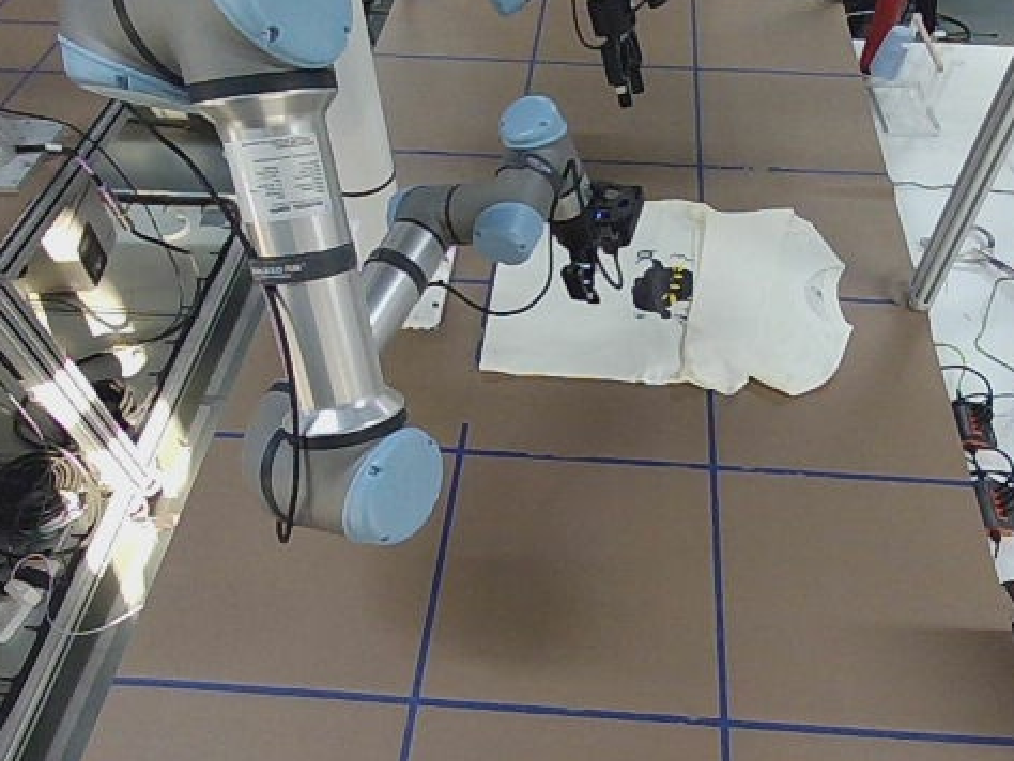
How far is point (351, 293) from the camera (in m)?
0.695
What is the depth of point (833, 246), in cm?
154.0
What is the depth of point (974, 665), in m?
1.050
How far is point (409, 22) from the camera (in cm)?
205.6
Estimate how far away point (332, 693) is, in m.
1.025
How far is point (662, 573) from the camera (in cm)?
112.7
